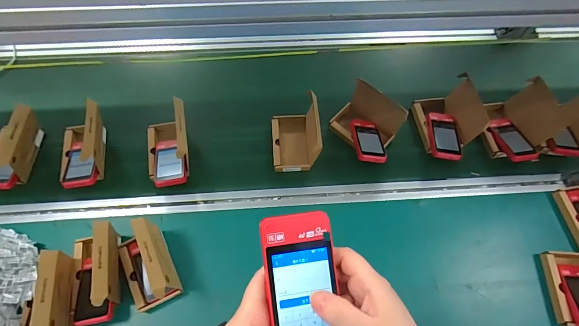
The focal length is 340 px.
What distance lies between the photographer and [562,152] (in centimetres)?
85.8

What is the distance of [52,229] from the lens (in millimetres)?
710

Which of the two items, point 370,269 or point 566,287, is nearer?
point 370,269

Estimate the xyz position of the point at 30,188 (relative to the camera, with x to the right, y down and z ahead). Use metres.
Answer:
(-0.568, 0.056, 0.746)

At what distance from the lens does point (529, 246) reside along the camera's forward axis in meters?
0.728

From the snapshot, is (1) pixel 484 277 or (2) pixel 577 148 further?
(2) pixel 577 148

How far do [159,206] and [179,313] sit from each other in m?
0.228

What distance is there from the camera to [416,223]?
2.477ft

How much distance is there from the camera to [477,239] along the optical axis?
736 mm

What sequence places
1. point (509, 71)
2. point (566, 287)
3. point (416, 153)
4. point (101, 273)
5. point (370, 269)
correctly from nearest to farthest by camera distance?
point (370, 269)
point (101, 273)
point (566, 287)
point (416, 153)
point (509, 71)

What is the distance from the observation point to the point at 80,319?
587mm

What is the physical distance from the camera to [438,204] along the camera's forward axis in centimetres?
77.1

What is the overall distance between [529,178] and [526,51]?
610 millimetres

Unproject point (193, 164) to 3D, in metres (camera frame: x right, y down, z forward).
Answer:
(-0.222, 0.004, 0.789)

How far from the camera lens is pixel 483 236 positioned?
2.422ft

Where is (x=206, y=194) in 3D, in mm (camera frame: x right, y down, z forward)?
(-181, 69, 746)

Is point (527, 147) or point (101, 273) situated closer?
point (101, 273)

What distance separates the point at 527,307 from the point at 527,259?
0.343 ft

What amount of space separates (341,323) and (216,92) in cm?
118.4

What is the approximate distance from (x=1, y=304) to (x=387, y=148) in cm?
82.6

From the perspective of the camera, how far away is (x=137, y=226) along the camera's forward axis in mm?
587

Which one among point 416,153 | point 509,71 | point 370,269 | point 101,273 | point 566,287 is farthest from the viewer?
point 509,71

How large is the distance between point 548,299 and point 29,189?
1.091m
